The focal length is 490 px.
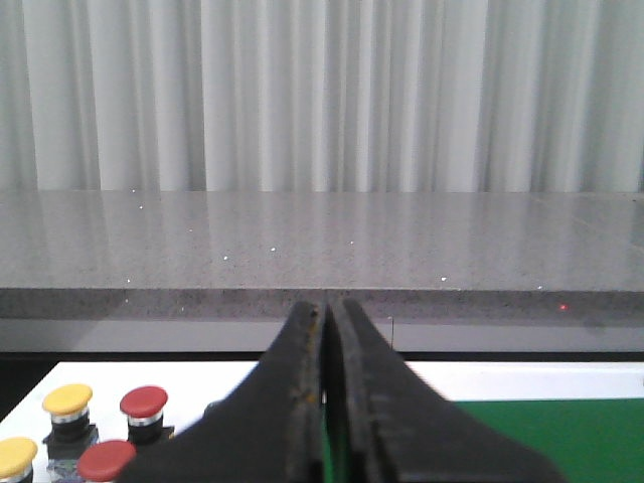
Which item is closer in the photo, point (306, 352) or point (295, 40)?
point (306, 352)

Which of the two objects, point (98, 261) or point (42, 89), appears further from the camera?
point (42, 89)

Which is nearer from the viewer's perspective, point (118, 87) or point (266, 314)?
point (266, 314)

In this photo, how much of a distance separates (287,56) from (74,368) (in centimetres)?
78.2

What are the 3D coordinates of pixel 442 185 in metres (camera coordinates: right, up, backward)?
(0.287, 0.080, -1.188)

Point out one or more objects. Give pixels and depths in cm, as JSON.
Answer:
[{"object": "red button", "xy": [144, 403], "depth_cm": 40.8}, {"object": "yellow button", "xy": [67, 400], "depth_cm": 41.3}]

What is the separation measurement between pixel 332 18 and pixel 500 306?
0.752 m

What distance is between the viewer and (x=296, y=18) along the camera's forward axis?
3.613 ft

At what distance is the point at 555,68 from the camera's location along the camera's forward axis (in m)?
1.133

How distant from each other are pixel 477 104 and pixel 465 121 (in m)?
0.045

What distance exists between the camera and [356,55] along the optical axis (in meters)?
1.112

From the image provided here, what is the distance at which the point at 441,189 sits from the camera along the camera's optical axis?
1.190m

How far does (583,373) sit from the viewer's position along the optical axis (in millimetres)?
583

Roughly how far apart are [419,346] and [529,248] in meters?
0.253

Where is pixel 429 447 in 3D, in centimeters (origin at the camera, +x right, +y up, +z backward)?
(1.3, -2.8, -6.1)

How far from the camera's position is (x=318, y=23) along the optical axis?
107.1 centimetres

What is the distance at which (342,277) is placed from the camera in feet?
2.057

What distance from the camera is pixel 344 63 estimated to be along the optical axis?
1.118 m
